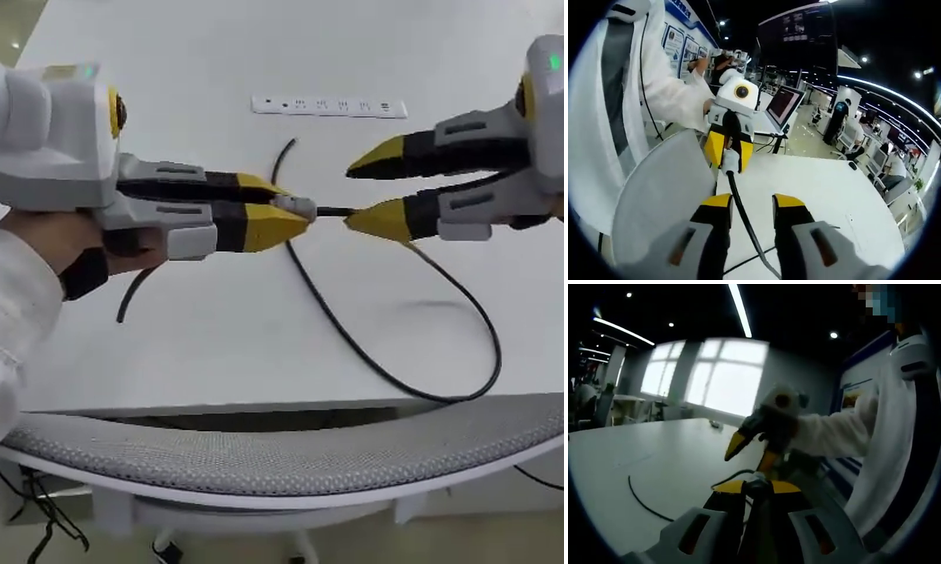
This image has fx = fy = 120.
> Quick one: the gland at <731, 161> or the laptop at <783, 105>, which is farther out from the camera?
the laptop
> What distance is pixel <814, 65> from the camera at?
~0.43 metres
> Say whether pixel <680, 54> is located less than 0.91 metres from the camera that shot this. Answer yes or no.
no
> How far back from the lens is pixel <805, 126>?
~4.15 metres
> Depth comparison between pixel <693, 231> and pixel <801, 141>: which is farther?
pixel <801, 141>
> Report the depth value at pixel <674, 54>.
~1.38 metres
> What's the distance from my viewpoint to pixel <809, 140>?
~3.14 metres
